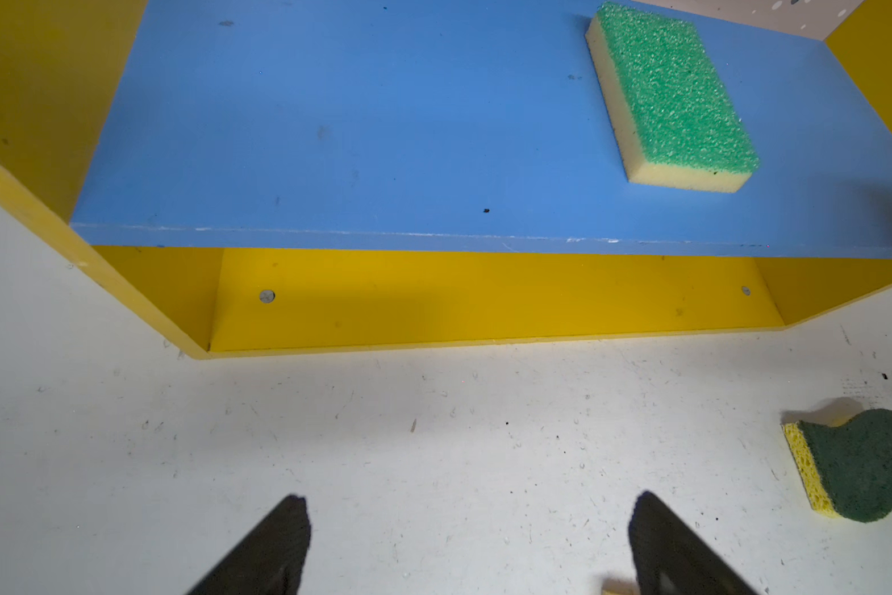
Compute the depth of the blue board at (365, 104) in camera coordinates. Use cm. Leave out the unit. 18.1
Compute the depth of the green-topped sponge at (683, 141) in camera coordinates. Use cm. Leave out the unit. 19.4
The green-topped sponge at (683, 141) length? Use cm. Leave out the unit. 11.5
